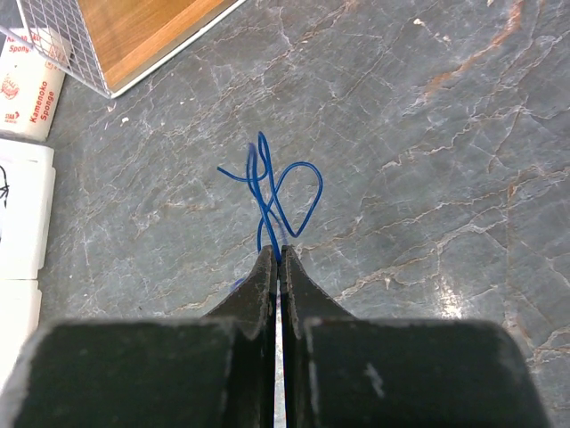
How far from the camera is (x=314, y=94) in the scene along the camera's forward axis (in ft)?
0.880

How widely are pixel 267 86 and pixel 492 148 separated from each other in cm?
17.1

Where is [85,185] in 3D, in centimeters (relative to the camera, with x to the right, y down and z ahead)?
(-19.2, -2.9, 33.5)

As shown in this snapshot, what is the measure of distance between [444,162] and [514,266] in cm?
7.6

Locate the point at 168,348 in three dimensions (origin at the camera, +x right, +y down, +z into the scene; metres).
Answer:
(-0.011, 0.013, 0.033)

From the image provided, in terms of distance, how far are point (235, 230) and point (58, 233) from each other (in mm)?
193

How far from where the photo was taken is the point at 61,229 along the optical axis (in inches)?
13.22

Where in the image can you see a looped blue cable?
[267,192]

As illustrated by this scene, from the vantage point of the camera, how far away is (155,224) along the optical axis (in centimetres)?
29.9

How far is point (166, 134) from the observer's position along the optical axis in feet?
1.020

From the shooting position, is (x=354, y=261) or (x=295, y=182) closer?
(x=354, y=261)

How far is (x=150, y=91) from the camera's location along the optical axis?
1.068 feet

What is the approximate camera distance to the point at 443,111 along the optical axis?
0.234 m

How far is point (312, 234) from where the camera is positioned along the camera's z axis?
25.1 cm

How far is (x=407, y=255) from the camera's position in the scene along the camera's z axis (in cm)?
22.8

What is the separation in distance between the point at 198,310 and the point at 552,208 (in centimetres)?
24.9

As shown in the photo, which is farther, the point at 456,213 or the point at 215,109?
the point at 215,109

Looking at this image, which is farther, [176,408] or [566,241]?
[566,241]
